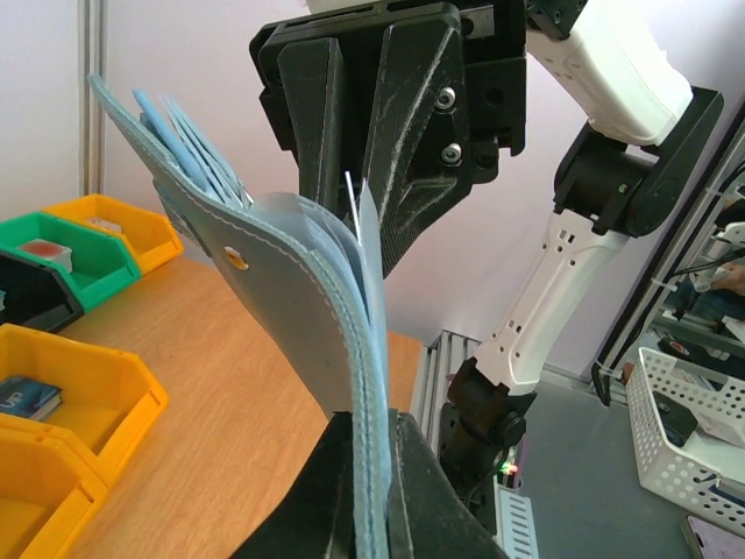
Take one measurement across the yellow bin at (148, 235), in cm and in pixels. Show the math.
Real span ≈ 19.2 cm
Edges: (79, 198), (173, 257)
Span in pixels = √((173 - 79)² + (257 - 198)²) = 111 px
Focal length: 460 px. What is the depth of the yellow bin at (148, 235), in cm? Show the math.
Depth = focal length × real span / span in pixels = 460 × 19.2 / 111 = 79.6 cm
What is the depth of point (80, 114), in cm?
79.5
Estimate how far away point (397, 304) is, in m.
0.847
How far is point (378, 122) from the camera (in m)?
0.130
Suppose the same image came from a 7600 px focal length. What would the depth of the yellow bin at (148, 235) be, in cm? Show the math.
Depth = focal length × real span / span in pixels = 7600 × 19.2 / 111 = 1314.6 cm
